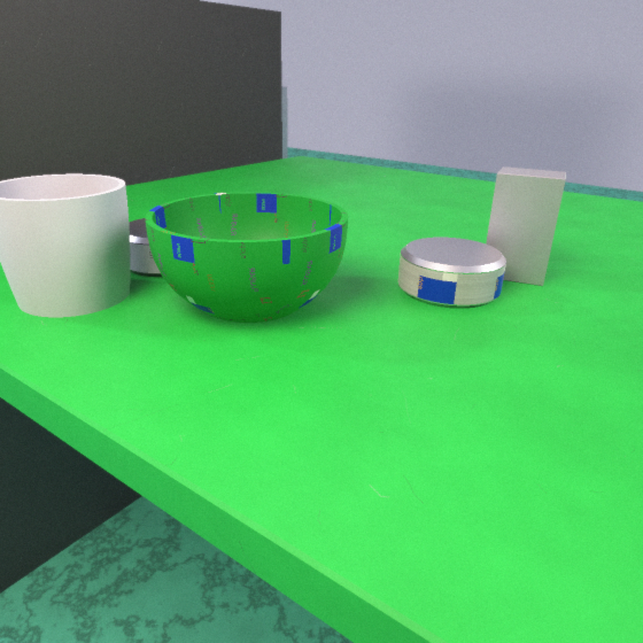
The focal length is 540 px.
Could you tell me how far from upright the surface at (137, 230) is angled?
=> about 89 deg
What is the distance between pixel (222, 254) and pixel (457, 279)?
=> about 18.1 cm
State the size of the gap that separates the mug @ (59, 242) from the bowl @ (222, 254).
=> about 2.0 cm
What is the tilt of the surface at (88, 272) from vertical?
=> about 6 deg
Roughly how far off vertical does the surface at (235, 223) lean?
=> about 11 deg
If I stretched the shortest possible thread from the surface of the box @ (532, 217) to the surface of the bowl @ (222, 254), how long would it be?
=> about 13.7 cm
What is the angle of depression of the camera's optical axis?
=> about 25 deg
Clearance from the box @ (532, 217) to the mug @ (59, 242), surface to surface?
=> about 29.7 cm
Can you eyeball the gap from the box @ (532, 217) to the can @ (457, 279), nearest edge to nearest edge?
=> about 0.7 cm
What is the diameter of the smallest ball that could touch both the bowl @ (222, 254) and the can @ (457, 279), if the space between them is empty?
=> about 5.4 cm
